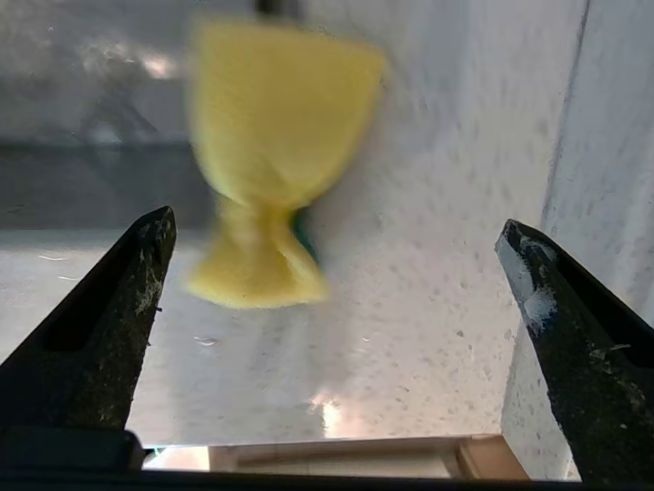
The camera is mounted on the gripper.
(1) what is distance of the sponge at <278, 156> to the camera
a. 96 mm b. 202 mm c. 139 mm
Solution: c
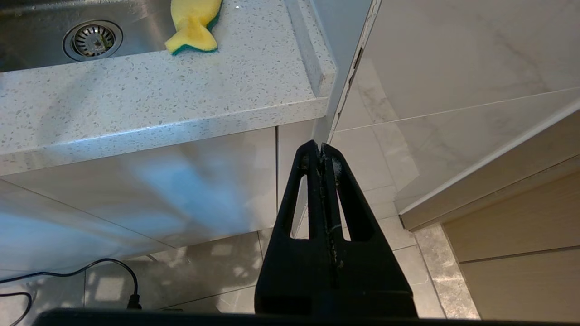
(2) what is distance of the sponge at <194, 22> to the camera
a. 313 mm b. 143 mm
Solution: a
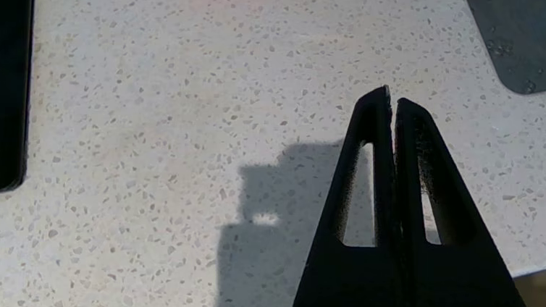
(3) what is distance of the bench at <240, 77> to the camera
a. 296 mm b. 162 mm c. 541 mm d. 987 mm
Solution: a
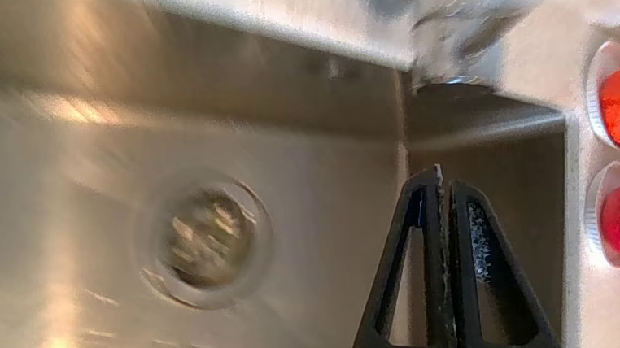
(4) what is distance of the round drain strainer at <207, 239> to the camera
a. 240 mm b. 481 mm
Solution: b
